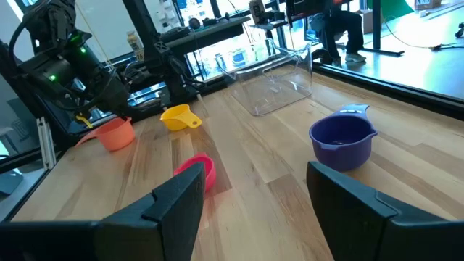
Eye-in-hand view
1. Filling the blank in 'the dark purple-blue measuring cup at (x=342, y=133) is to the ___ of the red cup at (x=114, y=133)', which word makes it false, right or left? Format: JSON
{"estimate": "left"}
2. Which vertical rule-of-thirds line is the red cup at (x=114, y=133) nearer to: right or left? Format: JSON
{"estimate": "left"}
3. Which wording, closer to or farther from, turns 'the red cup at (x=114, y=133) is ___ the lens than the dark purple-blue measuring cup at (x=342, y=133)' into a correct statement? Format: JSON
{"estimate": "farther from"}
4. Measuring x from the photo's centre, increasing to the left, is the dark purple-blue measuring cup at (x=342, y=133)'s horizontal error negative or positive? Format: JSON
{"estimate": "negative"}
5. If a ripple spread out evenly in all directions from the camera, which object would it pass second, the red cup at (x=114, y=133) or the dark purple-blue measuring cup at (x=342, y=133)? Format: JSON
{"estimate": "the red cup"}
